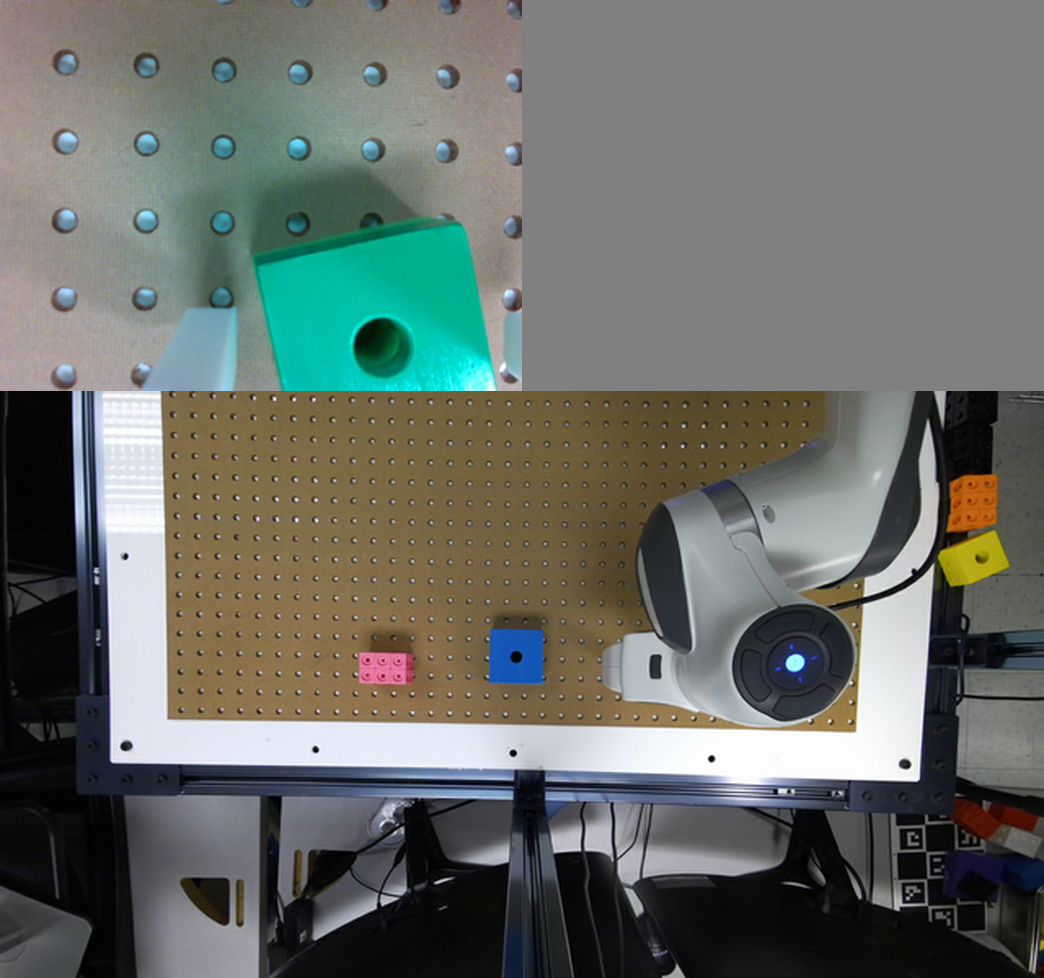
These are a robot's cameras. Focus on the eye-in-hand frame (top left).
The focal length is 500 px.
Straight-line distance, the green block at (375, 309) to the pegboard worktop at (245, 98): 3.1 inches.
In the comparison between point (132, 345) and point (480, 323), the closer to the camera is point (480, 323).
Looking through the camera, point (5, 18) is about 6.3 inches away.
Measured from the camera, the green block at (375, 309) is 5.5 inches away.
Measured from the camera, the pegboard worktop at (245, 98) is 6.5 inches away.
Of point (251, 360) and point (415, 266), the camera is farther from point (251, 360).
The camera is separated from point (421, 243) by 5.5 inches.
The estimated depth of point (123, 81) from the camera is 6.4 inches.
